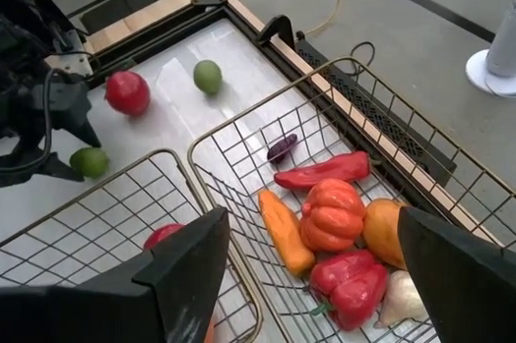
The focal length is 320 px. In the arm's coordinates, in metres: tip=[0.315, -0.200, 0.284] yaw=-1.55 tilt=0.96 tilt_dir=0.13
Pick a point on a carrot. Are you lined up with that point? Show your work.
Carrot: pixel (279, 216)
Spot straight below the gripper: (336, 333)
Offset right in the image: about -0.057 m
Offset up in the image: about 0.126 m
Image right, in the arm's axes = (cos(yaw), sin(yaw)) = (cos(-1.55), sin(-1.55)) = (0.021, -1.000)
Image up, in the arm's axes = (-sin(yaw), cos(yaw)) = (1.000, 0.021)
Move = offset right * image right + offset up * image up = -0.057 * (0.021, -1.000) + 0.126 * (1.000, 0.021) = (0.125, 0.060) m
Target = tip + move = (0.315, -0.200) + (0.125, 0.060) = (0.440, -0.140) m
Length of the move = sqrt(0.125^2 + 0.060^2) = 0.139 m
Lined up (within 0.02 m)? 0.139 >= 0.02, so no
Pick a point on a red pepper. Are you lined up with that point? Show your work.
Red pepper: pixel (350, 277)
Spot straight below the gripper: (336, 333)
Offset right in the image: about 0.019 m
Offset up in the image: about 0.043 m
Image right, in the arm's axes = (cos(yaw), sin(yaw)) = (cos(-1.55), sin(-1.55)) = (0.021, -1.000)
Image up, in the arm's axes = (-sin(yaw), cos(yaw)) = (1.000, 0.021)
Move = offset right * image right + offset up * image up = 0.019 * (0.021, -1.000) + 0.043 * (1.000, 0.021) = (0.043, -0.018) m
Target = tip + move = (0.315, -0.200) + (0.043, -0.018) = (0.358, -0.218) m
Length of the move = sqrt(0.043^2 + (-0.018)^2) = 0.047 m
Lined up (within 0.02 m)? 0.047 >= 0.02, so no
